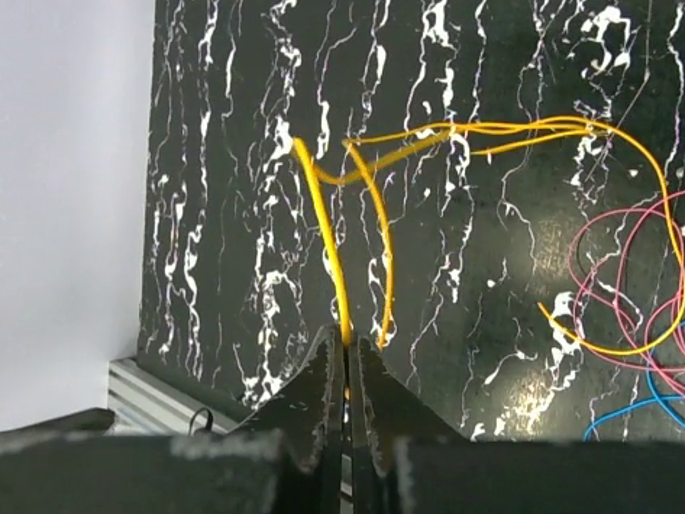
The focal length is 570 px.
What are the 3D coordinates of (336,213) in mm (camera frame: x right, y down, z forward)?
(-5, -40, 524)

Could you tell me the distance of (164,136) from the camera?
2.258 feet

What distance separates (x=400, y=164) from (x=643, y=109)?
0.19 metres

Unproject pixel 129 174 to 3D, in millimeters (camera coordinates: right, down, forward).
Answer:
(-277, -107, 743)

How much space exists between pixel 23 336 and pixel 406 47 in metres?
0.58

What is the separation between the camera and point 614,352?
14.77 inches

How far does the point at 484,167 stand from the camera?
1.408 ft

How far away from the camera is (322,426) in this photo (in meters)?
0.08

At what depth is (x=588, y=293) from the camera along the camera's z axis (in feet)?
1.26

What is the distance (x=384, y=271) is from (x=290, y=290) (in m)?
0.12

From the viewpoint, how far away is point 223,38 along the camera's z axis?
609 mm

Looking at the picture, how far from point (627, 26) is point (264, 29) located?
13.54 inches

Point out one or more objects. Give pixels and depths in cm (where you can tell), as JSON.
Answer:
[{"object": "yellow cable", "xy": [330, 241]}, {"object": "table", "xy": [248, 89], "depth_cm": 59.1}]

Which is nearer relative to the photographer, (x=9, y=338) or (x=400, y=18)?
(x=400, y=18)

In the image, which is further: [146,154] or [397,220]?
[146,154]

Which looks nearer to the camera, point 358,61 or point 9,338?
point 358,61

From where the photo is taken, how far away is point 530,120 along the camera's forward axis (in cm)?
40.4

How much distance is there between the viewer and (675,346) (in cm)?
35.3
